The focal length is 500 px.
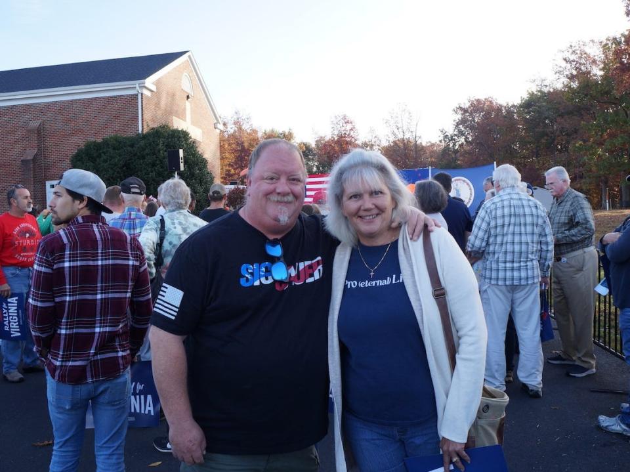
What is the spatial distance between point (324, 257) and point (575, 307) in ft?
14.9

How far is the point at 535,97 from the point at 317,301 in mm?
41082

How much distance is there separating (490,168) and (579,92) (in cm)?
1909

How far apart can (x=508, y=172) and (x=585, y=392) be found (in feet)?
7.96

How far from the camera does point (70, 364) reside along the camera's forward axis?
2775 mm

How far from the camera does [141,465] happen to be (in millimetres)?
3947

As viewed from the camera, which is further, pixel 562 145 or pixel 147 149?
pixel 562 145

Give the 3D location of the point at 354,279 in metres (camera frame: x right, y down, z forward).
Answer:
(0.18, 0.20, 2.28)

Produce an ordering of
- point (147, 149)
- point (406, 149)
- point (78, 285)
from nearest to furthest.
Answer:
point (78, 285), point (147, 149), point (406, 149)

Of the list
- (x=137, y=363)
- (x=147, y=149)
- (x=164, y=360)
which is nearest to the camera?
(x=164, y=360)

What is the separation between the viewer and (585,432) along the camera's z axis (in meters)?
4.30

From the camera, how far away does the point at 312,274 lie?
228 centimetres

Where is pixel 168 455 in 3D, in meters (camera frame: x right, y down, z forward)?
(-1.21, 1.82, 4.12)

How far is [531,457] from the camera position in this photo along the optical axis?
3.91 m

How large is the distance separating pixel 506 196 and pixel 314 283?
11.1ft

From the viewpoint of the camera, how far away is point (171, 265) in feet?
6.98

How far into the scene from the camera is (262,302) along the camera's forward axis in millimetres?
2123

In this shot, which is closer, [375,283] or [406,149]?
[375,283]

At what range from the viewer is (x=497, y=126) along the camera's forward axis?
3819 centimetres

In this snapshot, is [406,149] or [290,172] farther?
[406,149]

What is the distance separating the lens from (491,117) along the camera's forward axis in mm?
38719

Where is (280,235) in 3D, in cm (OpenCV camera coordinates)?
(-16, 0, 231)

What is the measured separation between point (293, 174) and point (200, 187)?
68.0 feet
